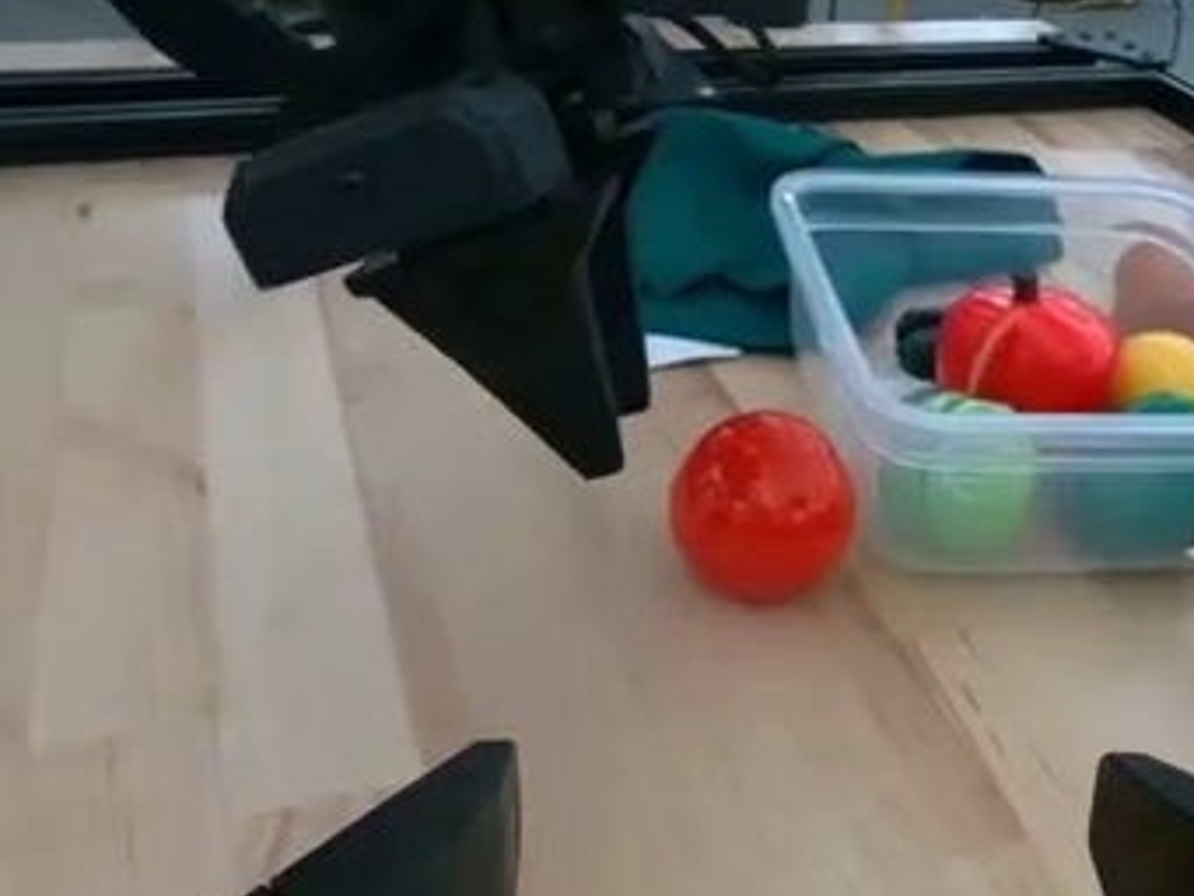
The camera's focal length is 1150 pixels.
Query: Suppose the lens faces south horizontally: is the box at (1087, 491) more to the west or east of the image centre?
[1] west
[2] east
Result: 1
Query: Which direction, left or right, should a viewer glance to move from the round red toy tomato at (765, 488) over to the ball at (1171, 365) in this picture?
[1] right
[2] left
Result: 1
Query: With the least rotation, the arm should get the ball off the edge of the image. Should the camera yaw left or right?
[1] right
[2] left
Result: 2
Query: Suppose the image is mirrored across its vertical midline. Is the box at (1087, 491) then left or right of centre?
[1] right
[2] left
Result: 2
